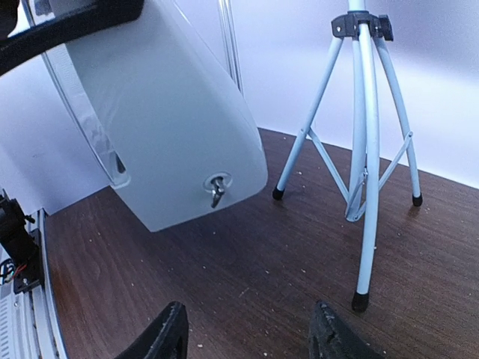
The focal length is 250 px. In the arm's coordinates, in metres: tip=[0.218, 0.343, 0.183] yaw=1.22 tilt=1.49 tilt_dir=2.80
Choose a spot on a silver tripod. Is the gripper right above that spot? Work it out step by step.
Silver tripod: at (358, 25)
Spot straight below the gripper: below the image
Error right in the image ≈ 0.134 m
Error up in the image ≈ 0.205 m
Image right, in the arm's axes = (cos(yaw), sin(yaw)) = (cos(1.22), sin(1.22)) = (0.344, 0.939)
Image up, in the arm's axes = (-sin(yaw), cos(yaw)) = (-0.939, 0.344)
Move = error right × image right + error up × image up = 0.134 × (0.344, 0.939) + 0.205 × (-0.939, 0.344) = (-0.146, 0.196) m
New position = tip + move = (0.218, 0.343) + (-0.146, 0.196) = (0.072, 0.539) m
Distance to move = √((-0.146)² + 0.196²) = 0.244 m
Lined up (within 0.02 m)? 0.244 ≥ 0.02, so no
